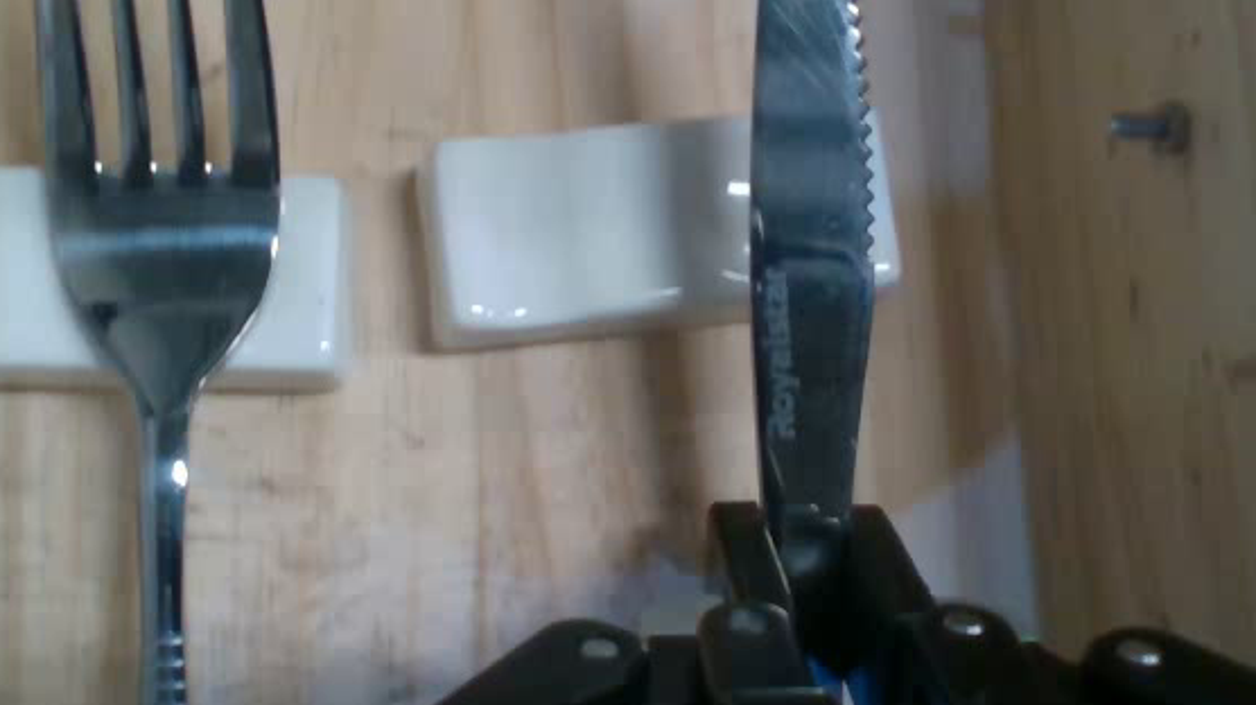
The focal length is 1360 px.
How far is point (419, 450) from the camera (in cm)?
22.6
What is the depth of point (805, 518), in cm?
17.7
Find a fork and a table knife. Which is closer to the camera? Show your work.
Fork: at (159, 270), depth ≈ 20.3 cm
Table knife: at (816, 270), depth ≈ 17.7 cm
Compare the depths: 17.7 < 20.3
Answer: table knife
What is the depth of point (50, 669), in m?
0.212
